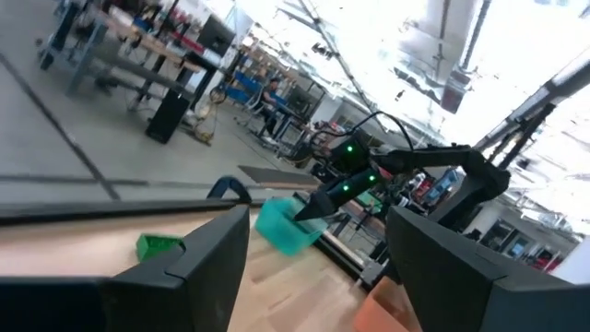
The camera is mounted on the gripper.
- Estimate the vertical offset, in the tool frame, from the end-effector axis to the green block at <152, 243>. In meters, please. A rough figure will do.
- Move 0.17 m down.
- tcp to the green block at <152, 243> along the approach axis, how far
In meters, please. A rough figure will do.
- I'd say 0.23 m.
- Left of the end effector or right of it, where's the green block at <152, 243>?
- Left, judging by the image.
